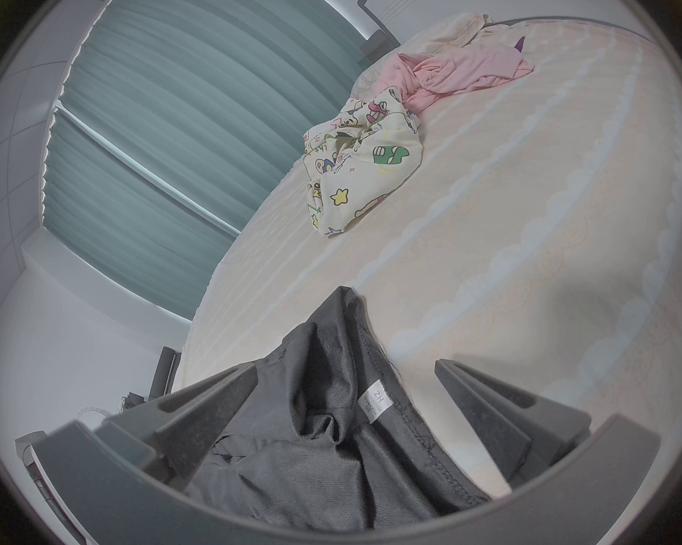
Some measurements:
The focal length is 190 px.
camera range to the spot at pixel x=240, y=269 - 24.4 in
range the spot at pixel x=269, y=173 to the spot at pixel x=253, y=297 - 51.5 in
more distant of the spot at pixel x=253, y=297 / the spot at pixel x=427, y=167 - the spot at pixel x=253, y=297
